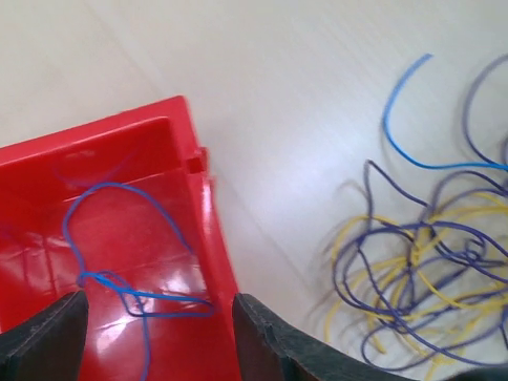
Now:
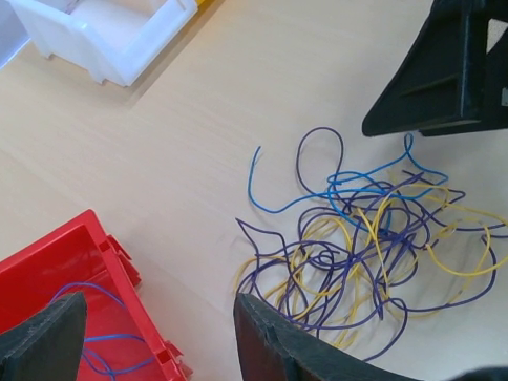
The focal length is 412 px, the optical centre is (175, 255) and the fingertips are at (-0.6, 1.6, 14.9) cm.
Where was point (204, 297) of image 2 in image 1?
[282, 247]
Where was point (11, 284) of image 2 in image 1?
[35, 174]
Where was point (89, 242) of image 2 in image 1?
[158, 140]
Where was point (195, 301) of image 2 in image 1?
[272, 250]
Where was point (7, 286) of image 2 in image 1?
[30, 175]
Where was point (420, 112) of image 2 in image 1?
out of view
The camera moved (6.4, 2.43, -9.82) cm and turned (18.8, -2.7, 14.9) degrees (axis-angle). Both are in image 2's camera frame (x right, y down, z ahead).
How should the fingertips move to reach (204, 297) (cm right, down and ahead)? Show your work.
In image 1: (282, 247)
Lens distortion: small
With the camera's turn undone = (282, 247) rotated by (-18.8, 2.7, -14.9) degrees = (320, 353)
Disparity in x = 320 − 204 = 116 px
Pixels from centre = 320 − 175 = 145 px
Depth = (focal length × move right − pixels from centre × move ahead) ÷ disparity = (412 × 6.4 − 145 × (-9.82)) ÷ 116 = (2636.8 − (-1423.9)) ÷ 116 = 4060.7 ÷ 116 = 35.0 cm
Right of the camera = (x − centre x) × depth ÷ focal length = (204 − 175) × 35.0 ÷ 412 = 2.5 cm
Down from the camera = (y − centre y) × depth ÷ focal length = (297 − 255) × 35.0 ÷ 412 = 3.6 cm
Offset = (right, down, depth) − fingertips = (2.5, 3.6, 35.0) − (-0.6, 1.6, 14.9) = (3.1, 2.0, 20.1) cm
Would the fingertips close on that exact spot? no
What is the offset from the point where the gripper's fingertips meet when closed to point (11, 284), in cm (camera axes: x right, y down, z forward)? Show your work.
In image 1: (35, 174)
Lens distortion: small
With the camera's turn undone = (35, 174) rotated by (-18.8, 2.7, -14.9) degrees = (57, 345)
Disparity in y = 345 − 284 = 61 px
Pixels from centre = 345 − 255 = 90 px
Depth = (focal length × move down − pixels from centre × move ahead) ÷ disparity = (412 × 2.43 − 90 × (-9.82)) ÷ 61 = (1001.16 − (-883.8)) ÷ 61 = 1884.96 ÷ 61 = 30.9 cm
Right of the camera = (x − centre x) × depth ÷ focal length = (11 − 175) × 30.9 ÷ 412 = -12.3 cm
Down from the camera = (y − centre y) × depth ÷ focal length = (284 − 255) × 30.9 ÷ 412 = 2.2 cm
Offset = (right, down, depth) − fingertips = (-12.3, 2.2, 30.9) − (-0.6, 1.6, 14.9) = (-11.7, 0.6, 16.0) cm
Would the fingertips close on that exact spot? no
